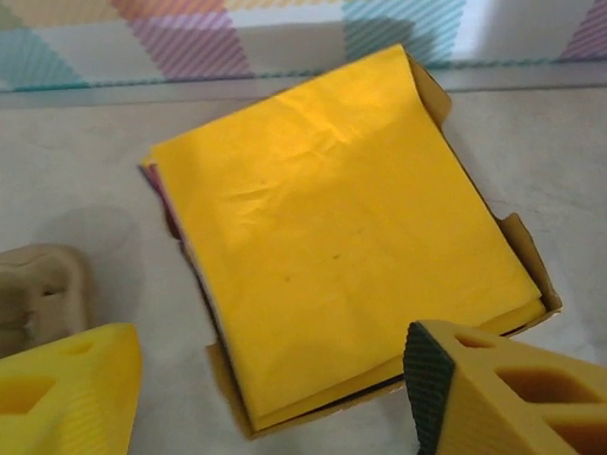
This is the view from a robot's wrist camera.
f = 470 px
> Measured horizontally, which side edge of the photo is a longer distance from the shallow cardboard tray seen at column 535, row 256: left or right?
left
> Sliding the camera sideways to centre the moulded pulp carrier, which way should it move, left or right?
left
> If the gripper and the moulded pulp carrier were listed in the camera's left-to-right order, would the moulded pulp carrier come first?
yes
